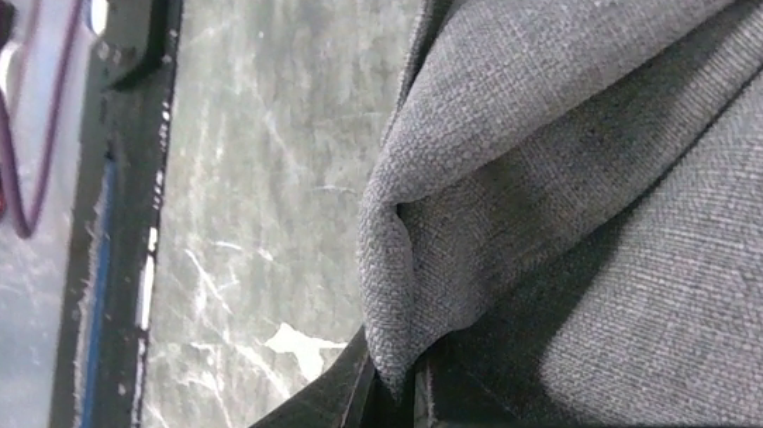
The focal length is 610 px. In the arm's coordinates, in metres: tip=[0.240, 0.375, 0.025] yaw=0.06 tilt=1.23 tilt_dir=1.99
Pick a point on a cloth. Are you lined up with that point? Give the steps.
Cloth: pixel (632, 131)
Going straight down, the gripper lands at: (448, 328)
Offset right in the image ≈ 0.064 m
Offset up in the image ≈ 0.028 m
Image right, in the arm's axes = (cos(yaw), sin(yaw)) = (cos(0.06), sin(0.06)) = (0.998, 0.060)
Image up, in the arm's axes = (-sin(yaw), cos(yaw)) = (-0.060, 0.998)
Move = offset right * image right + offset up * image up = 0.064 * (0.998, 0.060) + 0.028 * (-0.060, 0.998) = (0.062, 0.032) m
Target = tip + move = (0.240, 0.375) + (0.062, 0.032) = (0.302, 0.407) m
Distance to move = sqrt(0.062^2 + 0.032^2) = 0.070 m
Lined up (within 0.02 m)? 0.070 >= 0.02, so no
